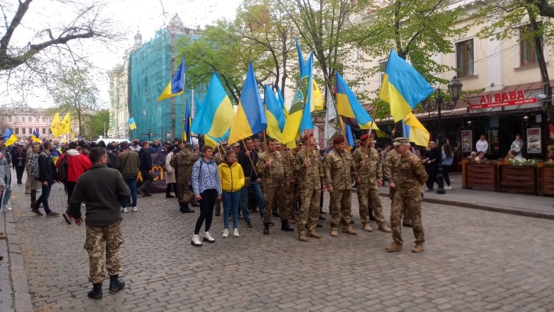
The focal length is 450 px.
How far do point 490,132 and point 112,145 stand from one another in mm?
16506

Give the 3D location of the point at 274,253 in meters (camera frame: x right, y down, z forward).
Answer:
(-0.05, 1.56, 7.25)

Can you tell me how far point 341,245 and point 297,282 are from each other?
84.4 inches

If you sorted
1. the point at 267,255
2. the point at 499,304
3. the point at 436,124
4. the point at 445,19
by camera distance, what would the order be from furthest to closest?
the point at 436,124
the point at 445,19
the point at 267,255
the point at 499,304

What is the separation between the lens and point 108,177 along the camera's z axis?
551 centimetres

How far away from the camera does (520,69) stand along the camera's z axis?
1958 centimetres

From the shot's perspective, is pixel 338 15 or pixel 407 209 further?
pixel 338 15

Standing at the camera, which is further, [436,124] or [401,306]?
[436,124]

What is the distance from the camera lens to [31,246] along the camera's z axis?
8055 millimetres

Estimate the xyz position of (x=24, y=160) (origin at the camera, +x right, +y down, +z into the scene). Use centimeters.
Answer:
(-1226, 22, 2198)

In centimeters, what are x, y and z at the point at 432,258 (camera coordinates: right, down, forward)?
(230, 152, 668)

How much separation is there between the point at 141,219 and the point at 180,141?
6.55 m

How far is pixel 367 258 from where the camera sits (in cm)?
677

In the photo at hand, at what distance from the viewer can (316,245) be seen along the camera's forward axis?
305 inches

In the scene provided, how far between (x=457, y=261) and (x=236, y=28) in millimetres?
21519

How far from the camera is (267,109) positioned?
10.0m

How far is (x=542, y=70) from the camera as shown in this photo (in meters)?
15.0

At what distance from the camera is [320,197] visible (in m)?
9.48

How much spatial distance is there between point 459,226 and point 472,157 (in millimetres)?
7387

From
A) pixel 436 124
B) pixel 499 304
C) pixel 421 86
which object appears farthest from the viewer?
pixel 436 124

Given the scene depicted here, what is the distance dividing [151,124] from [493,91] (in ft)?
99.7

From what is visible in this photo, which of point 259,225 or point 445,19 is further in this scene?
point 445,19

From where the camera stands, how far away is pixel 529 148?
18922 mm
